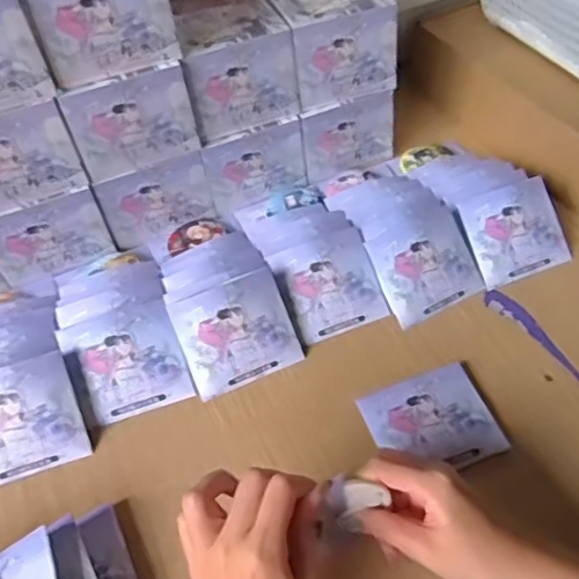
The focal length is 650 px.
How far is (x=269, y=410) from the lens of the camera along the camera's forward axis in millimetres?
536

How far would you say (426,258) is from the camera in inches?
22.85

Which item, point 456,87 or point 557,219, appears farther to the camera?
point 456,87

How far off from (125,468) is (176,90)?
0.321 m

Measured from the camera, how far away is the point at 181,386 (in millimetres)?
551

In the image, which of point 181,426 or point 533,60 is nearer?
point 181,426

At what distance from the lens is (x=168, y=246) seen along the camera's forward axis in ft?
2.174

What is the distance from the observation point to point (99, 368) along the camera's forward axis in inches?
21.38

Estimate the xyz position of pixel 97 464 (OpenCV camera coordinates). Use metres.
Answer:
(-0.150, 0.139, 0.523)

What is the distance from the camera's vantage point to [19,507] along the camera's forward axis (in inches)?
19.99

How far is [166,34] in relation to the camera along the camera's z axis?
0.547 metres

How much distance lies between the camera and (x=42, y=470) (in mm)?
524

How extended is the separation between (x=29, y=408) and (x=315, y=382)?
0.225m

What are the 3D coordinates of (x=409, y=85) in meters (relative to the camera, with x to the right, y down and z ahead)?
(0.153, -0.261, 0.825)

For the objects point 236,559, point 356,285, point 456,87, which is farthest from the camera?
point 456,87

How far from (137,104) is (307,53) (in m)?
0.165

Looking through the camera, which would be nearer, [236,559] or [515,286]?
[236,559]

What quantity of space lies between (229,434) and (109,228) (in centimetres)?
24.9

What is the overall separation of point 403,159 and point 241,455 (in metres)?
0.381

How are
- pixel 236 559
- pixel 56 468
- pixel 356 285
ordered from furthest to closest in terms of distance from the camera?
pixel 356 285 > pixel 56 468 > pixel 236 559

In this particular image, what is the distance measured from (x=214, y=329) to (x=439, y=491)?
232 mm

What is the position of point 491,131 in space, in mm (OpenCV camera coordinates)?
(231, -181, 732)

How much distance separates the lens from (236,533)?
367 millimetres
